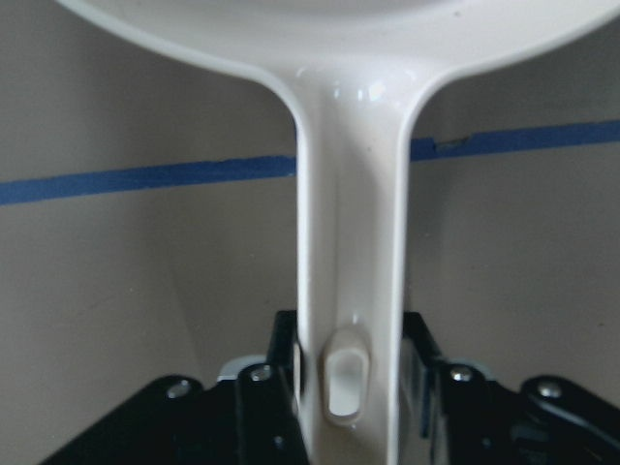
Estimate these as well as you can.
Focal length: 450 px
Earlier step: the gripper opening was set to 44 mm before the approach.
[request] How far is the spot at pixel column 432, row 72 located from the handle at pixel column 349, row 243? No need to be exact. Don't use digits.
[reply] six centimetres
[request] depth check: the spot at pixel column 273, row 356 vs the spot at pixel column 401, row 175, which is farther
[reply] the spot at pixel column 401, row 175
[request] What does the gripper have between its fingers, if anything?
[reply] The stem of a glossy white object
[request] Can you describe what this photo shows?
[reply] A glossy white object with a long, straight stem that widens at the top runs down the middle of the view, with a small oval slot near its lower end. Black gripper parts with metal screws are on either side of it at the bottom. Behind it is a plain greyish surface with a strip of blue tape running across it.
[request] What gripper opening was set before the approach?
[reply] 44 mm
